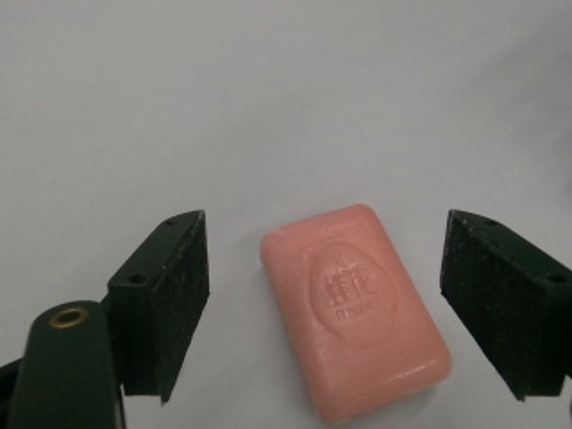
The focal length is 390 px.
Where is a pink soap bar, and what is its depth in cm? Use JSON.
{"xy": [369, 345], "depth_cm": 13.8}
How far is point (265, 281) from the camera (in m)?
0.18
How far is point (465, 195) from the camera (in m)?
0.20
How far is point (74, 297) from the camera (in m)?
0.17
